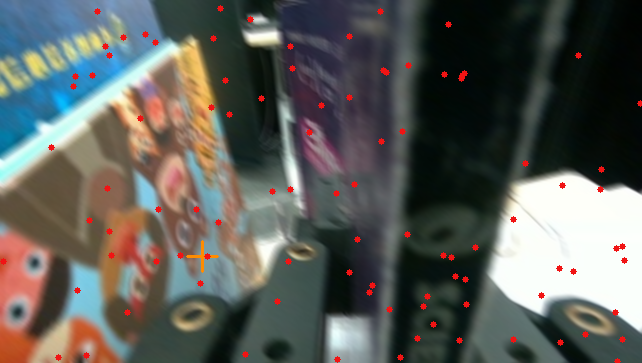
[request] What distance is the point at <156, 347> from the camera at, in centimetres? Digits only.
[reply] 5.2
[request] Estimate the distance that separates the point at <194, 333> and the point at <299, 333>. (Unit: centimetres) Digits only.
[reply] 1.8
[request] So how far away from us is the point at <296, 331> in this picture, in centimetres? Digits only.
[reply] 5.4
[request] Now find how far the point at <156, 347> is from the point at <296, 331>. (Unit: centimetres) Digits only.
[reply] 2.2
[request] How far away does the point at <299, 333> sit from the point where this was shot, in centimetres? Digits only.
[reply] 5.4
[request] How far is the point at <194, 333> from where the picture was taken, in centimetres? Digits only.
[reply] 5.5
